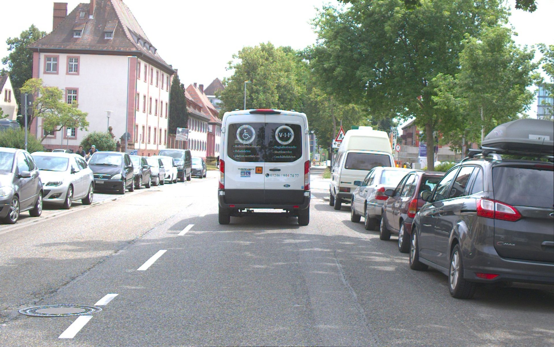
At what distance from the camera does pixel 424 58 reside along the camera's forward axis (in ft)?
141

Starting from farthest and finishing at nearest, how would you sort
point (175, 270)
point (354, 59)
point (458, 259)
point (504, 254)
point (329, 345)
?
point (354, 59) > point (175, 270) > point (458, 259) > point (504, 254) > point (329, 345)

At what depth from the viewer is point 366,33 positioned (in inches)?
1680

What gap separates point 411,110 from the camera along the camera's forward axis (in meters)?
47.2

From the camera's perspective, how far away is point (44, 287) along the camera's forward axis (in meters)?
11.3

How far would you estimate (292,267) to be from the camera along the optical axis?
44.4ft

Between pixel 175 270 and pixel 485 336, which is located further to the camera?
pixel 175 270

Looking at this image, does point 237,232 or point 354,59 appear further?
point 354,59

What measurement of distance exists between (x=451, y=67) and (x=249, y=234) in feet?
79.5

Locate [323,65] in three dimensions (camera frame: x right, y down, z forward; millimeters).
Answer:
(2134, -4570, 43623)

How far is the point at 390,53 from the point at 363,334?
37.2 m

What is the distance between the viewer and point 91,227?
2029 centimetres

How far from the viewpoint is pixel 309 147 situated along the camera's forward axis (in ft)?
67.1

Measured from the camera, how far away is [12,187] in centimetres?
2080

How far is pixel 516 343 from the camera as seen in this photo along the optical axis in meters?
8.67

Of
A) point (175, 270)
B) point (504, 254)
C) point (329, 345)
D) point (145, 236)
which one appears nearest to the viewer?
point (329, 345)

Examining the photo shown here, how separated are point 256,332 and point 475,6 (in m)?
34.5

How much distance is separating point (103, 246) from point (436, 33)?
28.5m

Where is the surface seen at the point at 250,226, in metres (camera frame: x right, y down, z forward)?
(-0.53, 1.20, 21.18)

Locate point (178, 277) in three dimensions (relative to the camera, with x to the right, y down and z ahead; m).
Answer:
(-1.21, 1.32, 12.32)

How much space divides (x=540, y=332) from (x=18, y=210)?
1385 centimetres

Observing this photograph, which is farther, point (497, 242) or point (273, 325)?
point (497, 242)

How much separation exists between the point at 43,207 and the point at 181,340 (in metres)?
15.9
